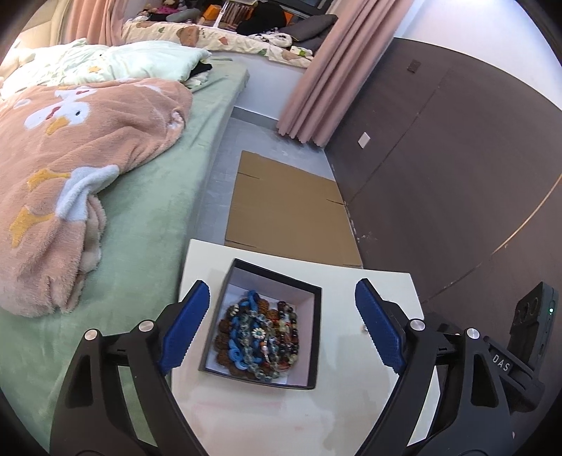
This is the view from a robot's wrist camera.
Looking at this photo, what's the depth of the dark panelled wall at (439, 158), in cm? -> 71.2 cm
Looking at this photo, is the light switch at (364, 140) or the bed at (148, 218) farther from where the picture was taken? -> the light switch
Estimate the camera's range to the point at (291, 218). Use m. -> 1.070 m
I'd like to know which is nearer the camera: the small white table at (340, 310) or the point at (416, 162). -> the small white table at (340, 310)
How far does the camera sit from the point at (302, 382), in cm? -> 17.6 cm
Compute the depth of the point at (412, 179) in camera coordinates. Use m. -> 0.853 m
